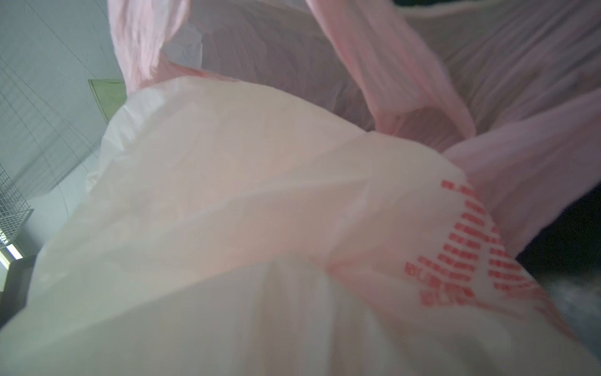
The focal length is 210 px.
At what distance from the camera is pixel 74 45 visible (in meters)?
0.437

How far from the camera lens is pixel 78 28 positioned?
1.420ft

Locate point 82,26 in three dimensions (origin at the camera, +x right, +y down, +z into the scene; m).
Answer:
(-0.459, -0.305, 0.435)

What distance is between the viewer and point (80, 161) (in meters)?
0.493

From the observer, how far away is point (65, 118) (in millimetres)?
458

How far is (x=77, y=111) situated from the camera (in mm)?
467

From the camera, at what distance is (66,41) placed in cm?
42.9

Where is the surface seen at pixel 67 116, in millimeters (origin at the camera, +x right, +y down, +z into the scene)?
(-517, -140, 459)

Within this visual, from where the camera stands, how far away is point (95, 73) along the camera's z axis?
46.6cm

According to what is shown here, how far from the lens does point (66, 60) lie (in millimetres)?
436

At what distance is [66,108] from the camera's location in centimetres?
45.6
